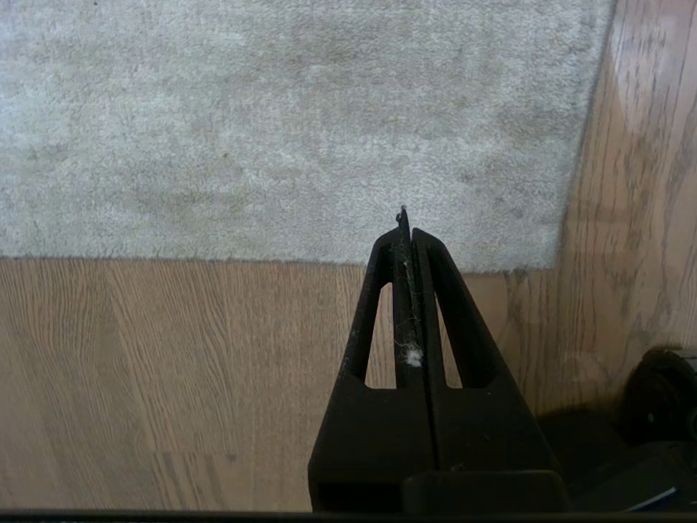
What's the range from the camera to the point at <115, 444>?
Approximately 63.9 cm.
How much distance separates the camera from the point at <234, 153>?
The point at <234, 153> sits about 45.5 cm away.
What's the z-distance of the point at <16, 300> from the camera?
Close to 55.8 cm.
Is the point at <1, 500> set back farther from the camera than the point at <330, 253>? True or false?
true
I need the actual distance from the point at <74, 126> to the point at <1, 500>, not the on-screen one.
I'd say 60.1 cm.
